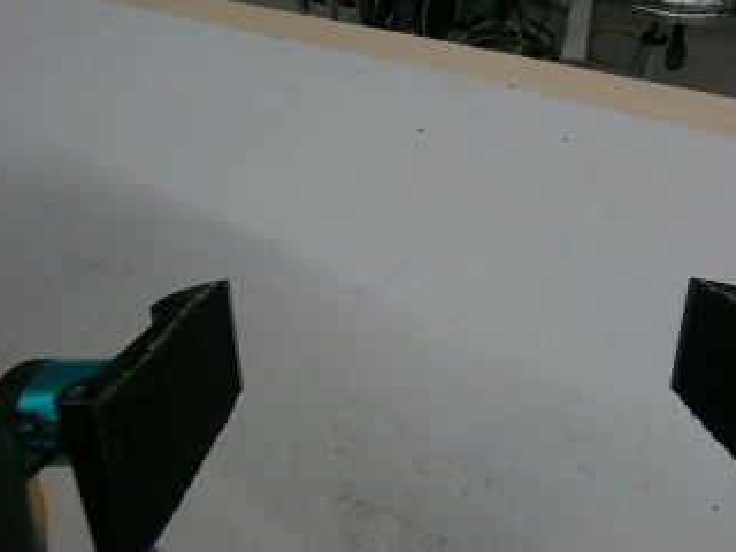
Query: the depth at the spot at pixel (104, 116)?
Result: From where the picture was taken, the spot at pixel (104, 116) is about 374 mm away.
Query: Would you say the spot at pixel (106, 350) or the spot at pixel (56, 31) is farther from the camera?
Result: Between the spot at pixel (106, 350) and the spot at pixel (56, 31), the more distant from the lens is the spot at pixel (56, 31).
Query: Find the depth of the spot at pixel (212, 83).
Result: The spot at pixel (212, 83) appears at a camera distance of 386 mm.
